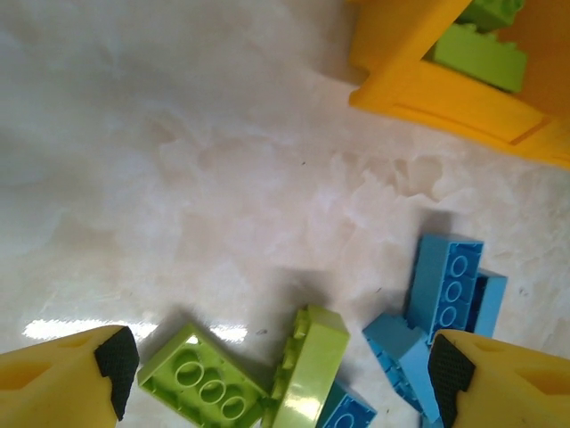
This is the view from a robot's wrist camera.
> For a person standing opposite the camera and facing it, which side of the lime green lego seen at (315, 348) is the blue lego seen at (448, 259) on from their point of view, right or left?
Left.
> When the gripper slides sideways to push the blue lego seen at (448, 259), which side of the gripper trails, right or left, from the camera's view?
Left.
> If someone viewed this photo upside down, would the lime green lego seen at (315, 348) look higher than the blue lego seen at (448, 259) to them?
Yes.
